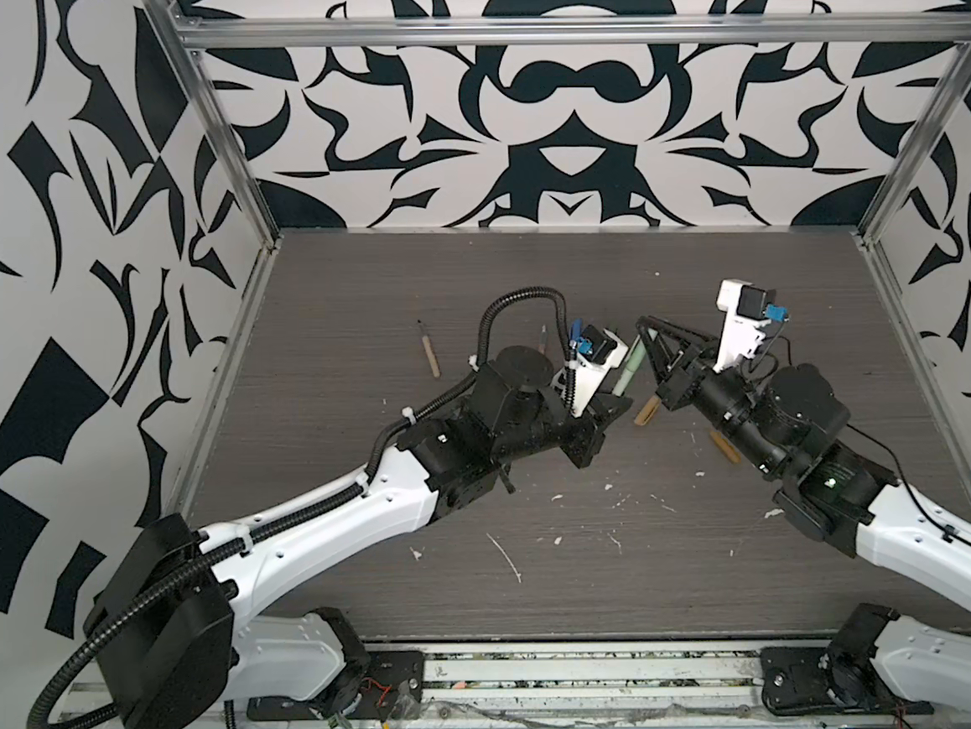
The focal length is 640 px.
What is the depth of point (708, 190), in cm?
124.4
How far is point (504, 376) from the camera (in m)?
0.58
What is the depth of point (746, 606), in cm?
81.6
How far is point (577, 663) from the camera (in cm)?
77.4
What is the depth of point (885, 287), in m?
1.23
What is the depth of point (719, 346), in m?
0.63
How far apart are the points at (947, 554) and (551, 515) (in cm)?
50.7
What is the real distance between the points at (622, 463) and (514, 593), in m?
0.24
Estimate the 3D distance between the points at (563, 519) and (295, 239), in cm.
78.1
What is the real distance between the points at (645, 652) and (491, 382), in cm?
45.0
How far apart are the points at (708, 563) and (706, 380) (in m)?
0.35
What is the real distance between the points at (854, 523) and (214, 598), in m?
0.49
